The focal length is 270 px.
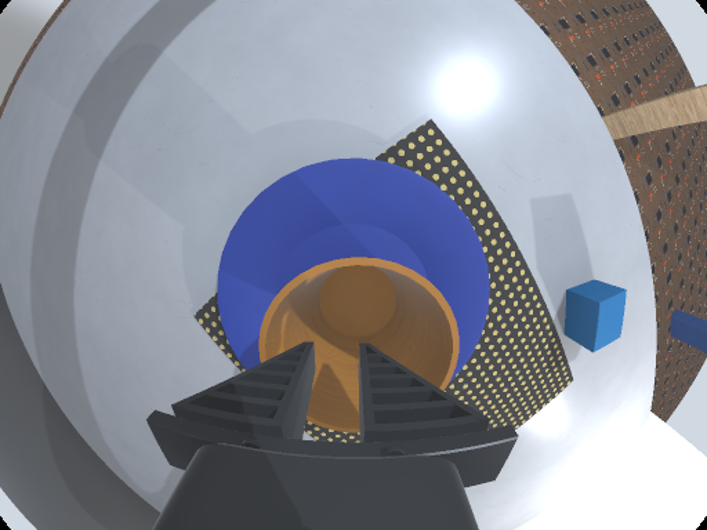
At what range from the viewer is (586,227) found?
18.9 centimetres

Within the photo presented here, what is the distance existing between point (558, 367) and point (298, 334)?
263mm

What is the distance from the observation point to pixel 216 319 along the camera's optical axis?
20.3 centimetres

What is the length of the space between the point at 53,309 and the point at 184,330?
0.929ft

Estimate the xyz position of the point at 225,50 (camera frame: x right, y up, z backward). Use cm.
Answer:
(-11.3, 18.9, -16.6)

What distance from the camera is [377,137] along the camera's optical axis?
0.18m

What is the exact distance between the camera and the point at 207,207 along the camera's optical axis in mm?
190

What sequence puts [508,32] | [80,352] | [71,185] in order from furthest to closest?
1. [80,352]
2. [71,185]
3. [508,32]

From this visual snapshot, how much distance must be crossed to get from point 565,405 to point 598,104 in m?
1.70

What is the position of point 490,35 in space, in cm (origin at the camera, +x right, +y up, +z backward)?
(12.6, 21.1, -16.0)

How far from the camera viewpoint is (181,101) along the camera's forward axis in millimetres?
173

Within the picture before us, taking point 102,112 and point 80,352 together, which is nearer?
point 102,112

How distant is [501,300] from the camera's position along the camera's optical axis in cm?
19.8

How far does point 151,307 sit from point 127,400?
6.58 inches

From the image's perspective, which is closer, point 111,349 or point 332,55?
point 332,55

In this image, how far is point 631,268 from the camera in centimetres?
19.5

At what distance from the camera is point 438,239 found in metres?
0.18
